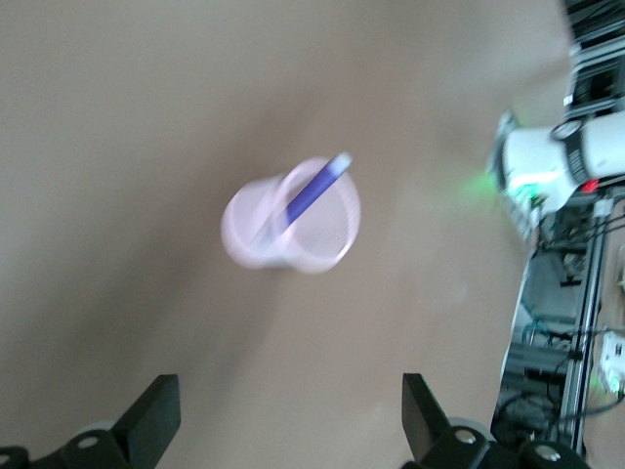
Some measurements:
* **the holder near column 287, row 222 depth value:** 0.296 meters.
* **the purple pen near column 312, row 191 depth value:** 0.290 meters.
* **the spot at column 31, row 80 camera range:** 0.275 meters.
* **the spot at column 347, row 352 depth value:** 0.472 meters.
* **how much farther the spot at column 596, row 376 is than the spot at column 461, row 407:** 0.235 meters.
